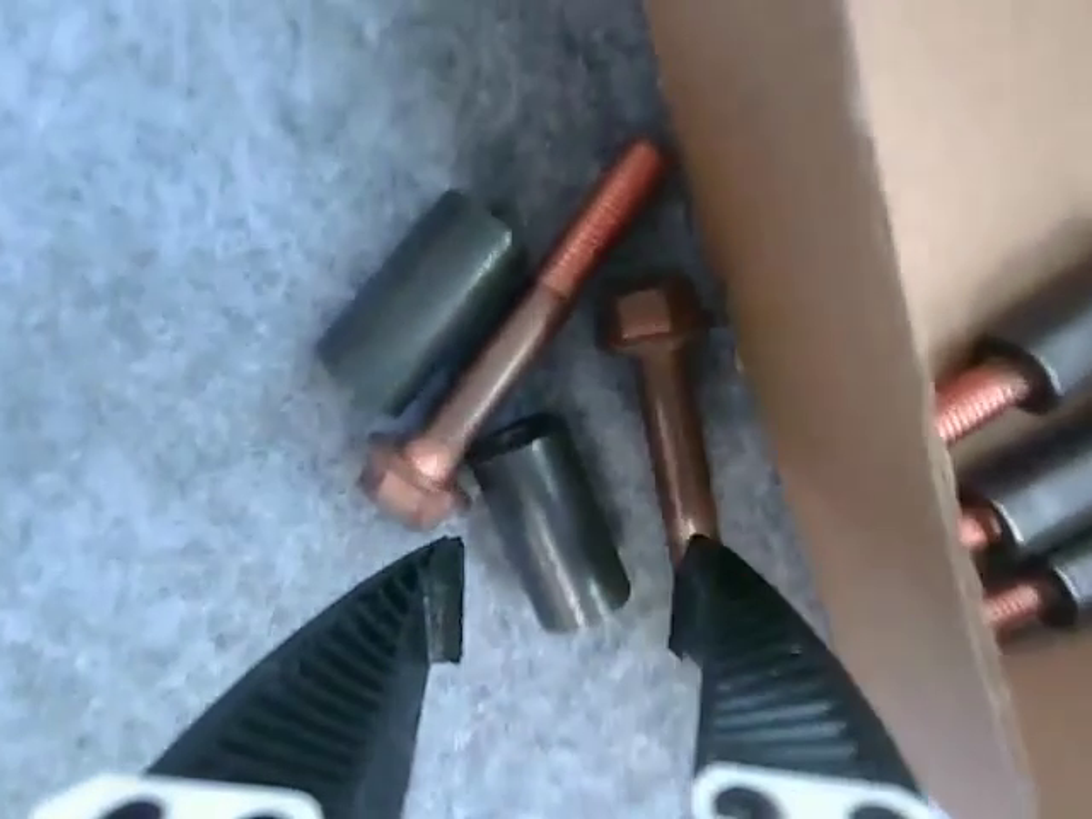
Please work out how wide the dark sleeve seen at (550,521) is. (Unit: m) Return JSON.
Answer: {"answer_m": 0.018}
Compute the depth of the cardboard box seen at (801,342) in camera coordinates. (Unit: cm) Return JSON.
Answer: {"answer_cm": 10.5}
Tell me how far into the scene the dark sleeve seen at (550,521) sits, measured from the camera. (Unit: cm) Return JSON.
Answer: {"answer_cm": 12.6}
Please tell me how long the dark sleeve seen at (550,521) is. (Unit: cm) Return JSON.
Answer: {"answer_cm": 3.6}
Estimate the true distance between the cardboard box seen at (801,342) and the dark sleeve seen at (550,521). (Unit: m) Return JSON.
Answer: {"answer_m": 0.049}
